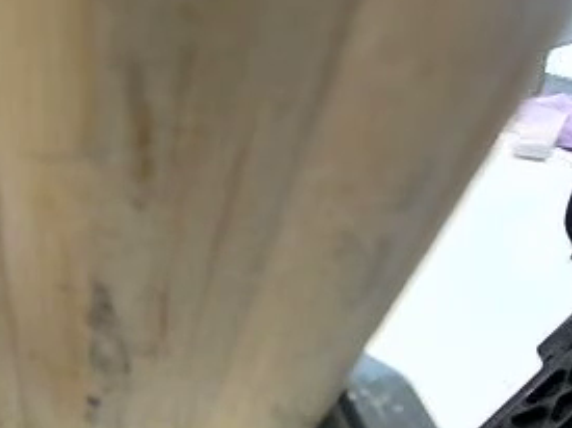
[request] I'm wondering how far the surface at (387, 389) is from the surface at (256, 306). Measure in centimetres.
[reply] Roughly 2.5 cm.
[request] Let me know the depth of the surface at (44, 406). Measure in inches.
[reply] Close to 2.3 in.
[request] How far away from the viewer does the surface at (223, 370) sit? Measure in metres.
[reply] Close to 0.058 m.
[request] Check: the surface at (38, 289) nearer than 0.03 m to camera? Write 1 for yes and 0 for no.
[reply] 0
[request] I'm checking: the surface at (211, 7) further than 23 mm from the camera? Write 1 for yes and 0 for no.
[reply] 1
